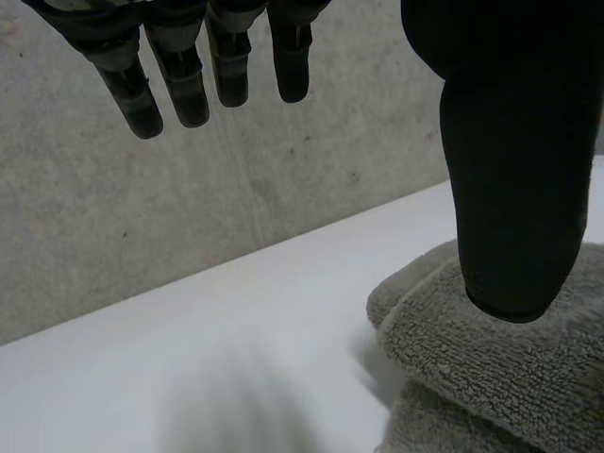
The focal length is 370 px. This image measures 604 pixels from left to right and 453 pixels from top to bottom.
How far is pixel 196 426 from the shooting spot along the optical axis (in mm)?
312

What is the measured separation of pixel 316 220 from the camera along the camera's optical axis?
2.329ft

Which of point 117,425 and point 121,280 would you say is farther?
point 121,280

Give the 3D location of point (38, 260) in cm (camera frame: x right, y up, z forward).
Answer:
(-39.1, -4.5, 54.2)

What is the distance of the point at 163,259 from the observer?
2.008 ft

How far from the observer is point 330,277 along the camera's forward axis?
1.657 feet

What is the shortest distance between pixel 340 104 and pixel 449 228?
30.5 centimetres

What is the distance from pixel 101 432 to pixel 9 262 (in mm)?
344

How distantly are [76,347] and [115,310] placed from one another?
0.091m

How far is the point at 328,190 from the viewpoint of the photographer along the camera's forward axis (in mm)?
709

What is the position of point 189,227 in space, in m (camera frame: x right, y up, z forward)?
(-0.190, 0.003, 0.619)

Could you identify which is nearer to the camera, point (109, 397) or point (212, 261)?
point (109, 397)

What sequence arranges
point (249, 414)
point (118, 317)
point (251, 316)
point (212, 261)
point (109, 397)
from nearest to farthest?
point (249, 414) < point (109, 397) < point (251, 316) < point (118, 317) < point (212, 261)

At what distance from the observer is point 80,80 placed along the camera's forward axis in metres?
0.524

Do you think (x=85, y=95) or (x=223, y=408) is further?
(x=85, y=95)

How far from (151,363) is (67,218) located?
0.282m

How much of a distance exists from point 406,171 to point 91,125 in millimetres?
577

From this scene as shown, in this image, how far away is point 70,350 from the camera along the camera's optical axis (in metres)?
0.476

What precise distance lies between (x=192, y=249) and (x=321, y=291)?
26.3 cm

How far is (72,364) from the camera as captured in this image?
1.448 feet

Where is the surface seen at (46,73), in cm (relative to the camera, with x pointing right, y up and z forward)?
(-35.4, 21.6, 50.7)

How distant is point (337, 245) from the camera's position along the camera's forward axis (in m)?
0.609

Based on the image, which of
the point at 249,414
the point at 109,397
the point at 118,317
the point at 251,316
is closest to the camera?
the point at 249,414
